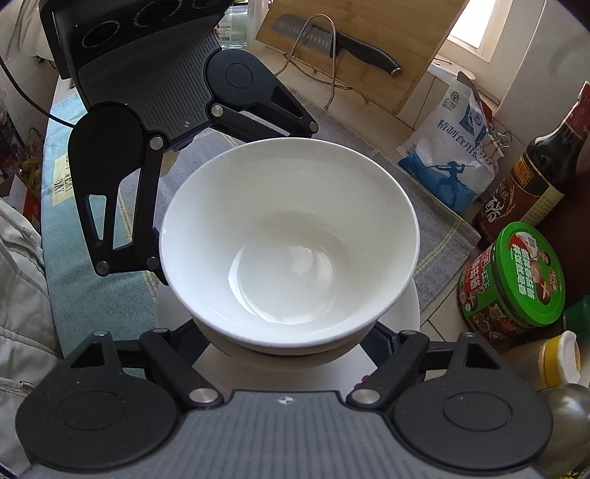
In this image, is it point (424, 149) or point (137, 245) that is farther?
point (424, 149)

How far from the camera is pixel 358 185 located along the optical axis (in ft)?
0.43

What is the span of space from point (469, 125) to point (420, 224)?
0.15 metres

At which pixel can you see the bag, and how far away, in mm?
(450, 154), 268 mm

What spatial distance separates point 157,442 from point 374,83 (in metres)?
0.41

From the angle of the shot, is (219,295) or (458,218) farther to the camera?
(458,218)

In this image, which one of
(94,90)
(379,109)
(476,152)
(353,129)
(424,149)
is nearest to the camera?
(94,90)

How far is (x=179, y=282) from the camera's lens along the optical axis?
94mm

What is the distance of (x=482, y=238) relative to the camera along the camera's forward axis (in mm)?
263

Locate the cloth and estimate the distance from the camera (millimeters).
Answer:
(62, 181), 270 millimeters

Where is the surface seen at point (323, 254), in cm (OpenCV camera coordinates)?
(2.0, -0.1, 14.3)

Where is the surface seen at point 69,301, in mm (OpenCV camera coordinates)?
(-201, 43, 198)

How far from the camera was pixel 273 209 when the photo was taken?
0.493 ft

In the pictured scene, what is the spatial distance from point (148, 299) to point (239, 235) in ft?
0.40

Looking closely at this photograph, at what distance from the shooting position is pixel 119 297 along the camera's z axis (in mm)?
208

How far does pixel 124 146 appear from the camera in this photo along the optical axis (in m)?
0.11

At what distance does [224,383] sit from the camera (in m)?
0.18

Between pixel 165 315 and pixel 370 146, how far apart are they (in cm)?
31.3

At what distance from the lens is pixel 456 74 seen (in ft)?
0.87
